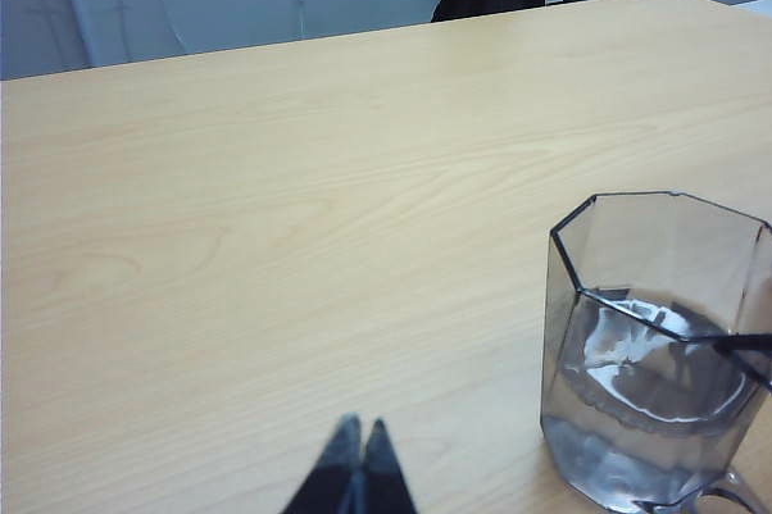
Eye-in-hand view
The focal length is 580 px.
With respect to the fingers, the mug seen at (667, 373) is located on the right.
